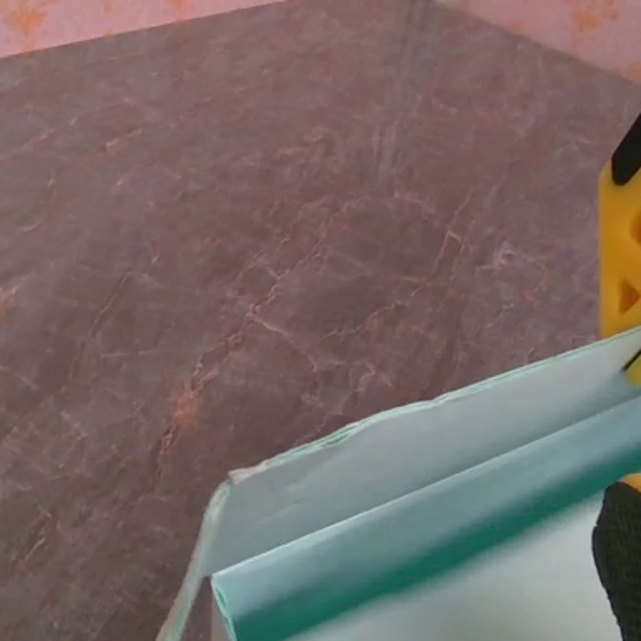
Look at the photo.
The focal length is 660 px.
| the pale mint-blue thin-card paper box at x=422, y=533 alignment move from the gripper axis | right 2.7 centimetres, down 3.2 centimetres |
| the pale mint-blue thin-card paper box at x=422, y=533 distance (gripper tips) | 4.8 centimetres |
